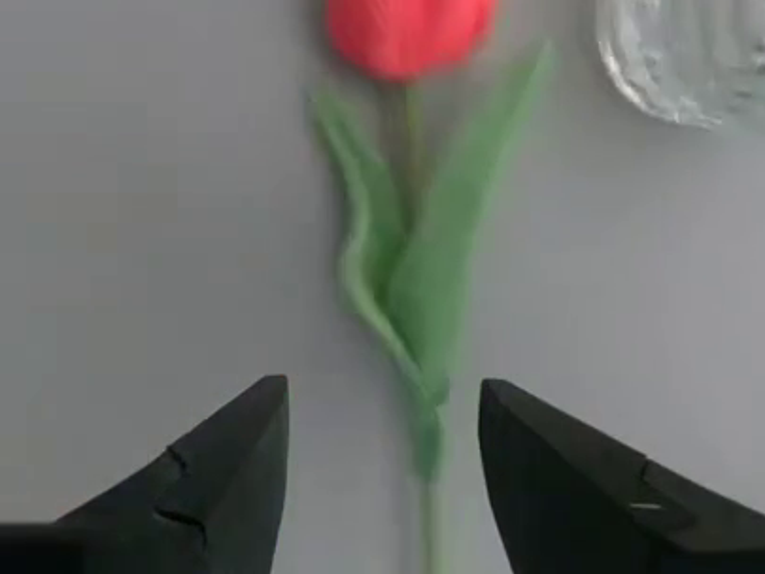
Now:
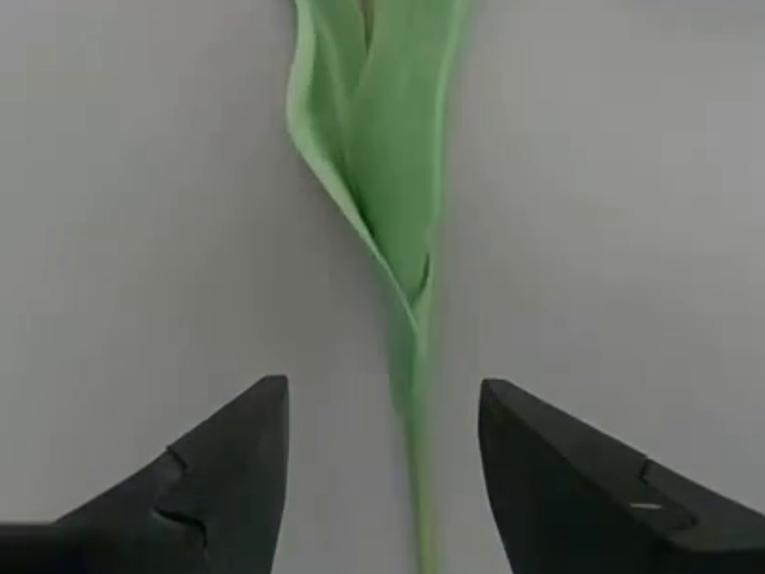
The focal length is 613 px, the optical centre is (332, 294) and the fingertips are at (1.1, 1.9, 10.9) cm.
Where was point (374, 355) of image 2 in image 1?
[393, 433]
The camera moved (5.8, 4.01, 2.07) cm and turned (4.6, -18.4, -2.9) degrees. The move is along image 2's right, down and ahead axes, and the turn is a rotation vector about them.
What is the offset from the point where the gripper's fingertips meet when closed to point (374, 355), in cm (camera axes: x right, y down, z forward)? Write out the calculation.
Match in image 1: (393, 433)
Lens distortion: small
Without the rotation = (393, 433) rotated by (-4.6, 18.4, 2.9) degrees = (600, 510)
Disparity in x = 600 - 374 = 226 px
Pixels from centre = 600 - 332 = 268 px
Depth = (focal length · move right - pixels from centre · move ahead) / disparity = (613 · 5.8 - 268 · 2.07) / 226 = (3555.4 - 554.76) / 226 = 3000.64 / 226 = 13.3 cm
Right of the camera = (x - centre x) · depth / focal length = (374 - 332) · 13.3 / 613 = 0.9 cm
Down from the camera = (y - centre y) · depth / focal length = (355 - 294) · 13.3 / 613 = 1.3 cm
From the fingertips = (right, down, depth) - fingertips = (0.9, 1.3, 13.3) - (1.1, 1.9, 10.9) = (-0.2, -0.6, 2.4) cm
Is that point where the fingertips would close? no
